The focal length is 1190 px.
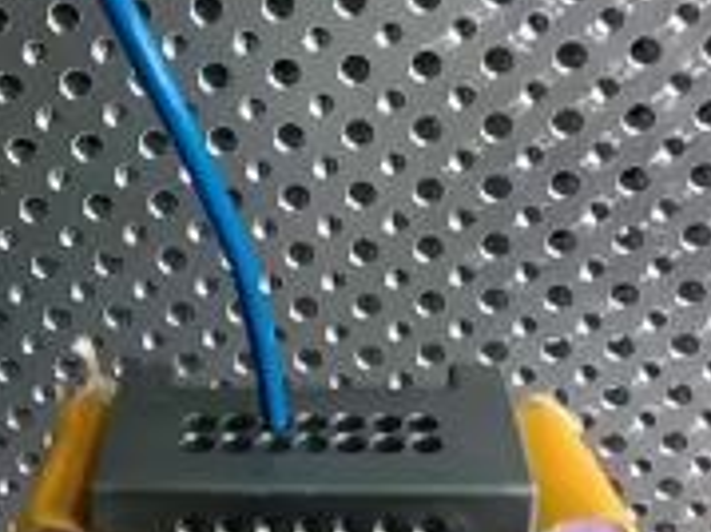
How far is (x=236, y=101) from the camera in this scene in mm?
344

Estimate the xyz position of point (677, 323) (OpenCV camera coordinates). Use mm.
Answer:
(102, 18, 386)

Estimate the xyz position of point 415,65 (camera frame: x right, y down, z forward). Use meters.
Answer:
(0.017, -0.057, 0.342)

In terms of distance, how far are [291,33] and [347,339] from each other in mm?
105

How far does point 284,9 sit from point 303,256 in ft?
0.263

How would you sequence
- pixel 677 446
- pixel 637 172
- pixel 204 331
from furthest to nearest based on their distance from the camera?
pixel 677 446 > pixel 204 331 > pixel 637 172

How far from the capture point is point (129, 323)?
0.385 meters

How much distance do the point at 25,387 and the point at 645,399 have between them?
206mm

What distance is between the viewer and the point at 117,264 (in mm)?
376

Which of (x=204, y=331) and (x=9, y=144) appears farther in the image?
(x=204, y=331)

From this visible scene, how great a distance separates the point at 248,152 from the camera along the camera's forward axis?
35.2cm

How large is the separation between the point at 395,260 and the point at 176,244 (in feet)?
0.223

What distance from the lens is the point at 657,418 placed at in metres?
0.405

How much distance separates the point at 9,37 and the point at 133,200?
6.0 centimetres

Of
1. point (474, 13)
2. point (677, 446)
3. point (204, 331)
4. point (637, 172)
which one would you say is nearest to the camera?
point (474, 13)

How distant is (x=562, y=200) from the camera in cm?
36.2

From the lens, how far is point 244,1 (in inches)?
12.92

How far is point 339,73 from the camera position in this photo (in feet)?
1.115

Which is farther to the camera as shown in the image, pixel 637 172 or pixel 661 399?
pixel 661 399

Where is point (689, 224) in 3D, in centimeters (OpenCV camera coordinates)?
(10.0, -1.3, 36.7)

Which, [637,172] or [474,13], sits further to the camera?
[637,172]

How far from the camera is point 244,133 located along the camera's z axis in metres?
0.349

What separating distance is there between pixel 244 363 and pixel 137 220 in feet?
0.216
